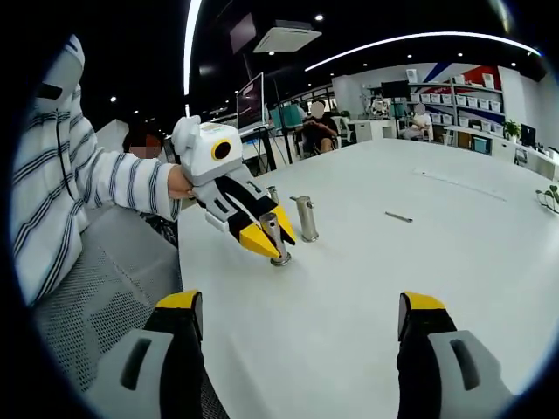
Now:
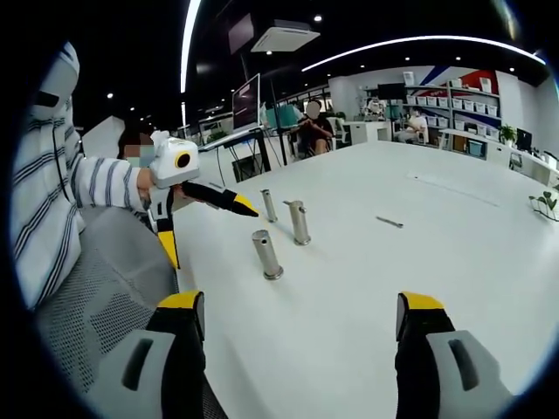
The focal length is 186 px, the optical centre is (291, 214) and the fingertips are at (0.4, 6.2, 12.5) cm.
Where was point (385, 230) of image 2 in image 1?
[393, 225]
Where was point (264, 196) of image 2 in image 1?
[270, 193]
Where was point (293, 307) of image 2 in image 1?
[297, 304]
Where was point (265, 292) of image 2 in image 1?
[271, 288]
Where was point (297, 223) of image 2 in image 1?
[304, 218]
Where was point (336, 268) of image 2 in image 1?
[344, 264]
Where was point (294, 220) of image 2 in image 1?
[302, 216]
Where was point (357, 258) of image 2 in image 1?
[366, 254]
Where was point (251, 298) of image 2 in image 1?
[256, 293]
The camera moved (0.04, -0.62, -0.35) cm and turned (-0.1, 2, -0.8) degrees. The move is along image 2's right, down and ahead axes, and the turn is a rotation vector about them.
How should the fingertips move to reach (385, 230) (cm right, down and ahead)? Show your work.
Match in image 1: (393, 225)
Lens distortion: too large to triangulate
Depth ≈ 26.5 cm
Right of the camera ≈ 14.8 cm
Down from the camera ≈ 2.5 cm
From the fingertips = (right, down, depth) − fingertips = (14.8, 2.5, 26.5) − (0.4, 6.2, 12.5) = (14.4, -3.7, 14.0) cm
Would the fingertips close on that exact spot? no
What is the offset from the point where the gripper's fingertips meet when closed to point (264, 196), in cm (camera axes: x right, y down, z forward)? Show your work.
Match in image 1: (270, 193)
Lens distortion: small
Corrected for the turn = (270, 193) rotated by (0.1, -2, 0.8) degrees = (264, 192)
Parallax in y = 192 − 196 = -4 px, too small to triangulate
Depth ≈ 33.0 cm
Right of the camera = (x − centre x) × depth ÷ focal length = (264 − 291) × 33.0 ÷ 186 = -4.8 cm
Down from the camera = (y − centre y) × depth ÷ focal length = (196 − 214) × 33.0 ÷ 186 = -3.2 cm
From the fingertips = (right, down, depth) − fingertips = (-4.8, -3.2, 33.0) − (0.4, 6.2, 12.5) = (-5.2, -9.4, 20.5) cm
Would the fingertips close on that exact spot? no
